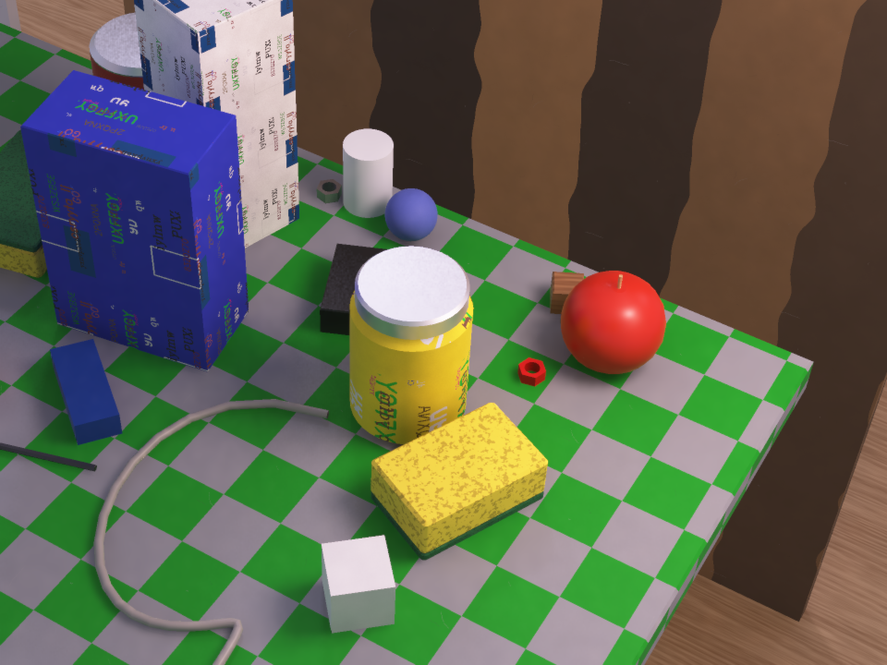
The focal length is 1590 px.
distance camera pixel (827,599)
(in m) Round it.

The camera is 1.82 meters from pixel (827,599).

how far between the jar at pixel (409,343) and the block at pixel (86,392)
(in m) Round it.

approx 0.21 meters

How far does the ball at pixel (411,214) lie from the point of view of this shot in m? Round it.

1.10 meters or so.

